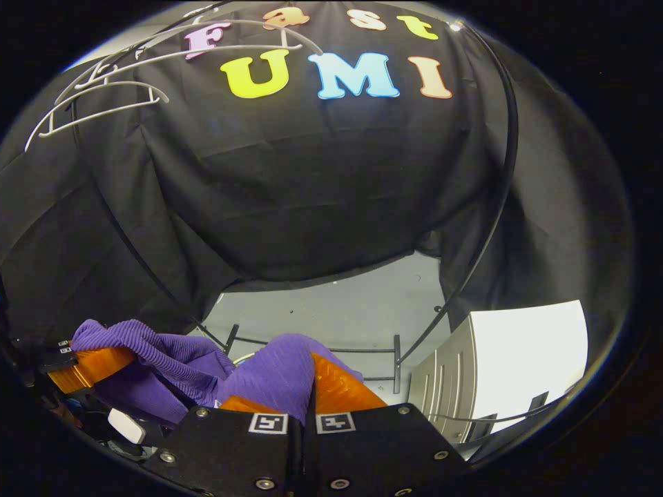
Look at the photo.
the spot at pixel column 176, row 219 depth value (centimeters): 94
the spot at pixel column 435, row 355 depth value (centimeters): 57
the spot at pixel column 387, row 383 depth value (centimeters): 76
the spot at pixel column 380, row 301 depth value (centimeters): 110
the spot at pixel column 300, row 284 depth value (centimeters): 128
the spot at pixel column 431, row 339 depth value (centimeters): 89
the spot at pixel column 157, row 235 range from camera (centimeters): 84
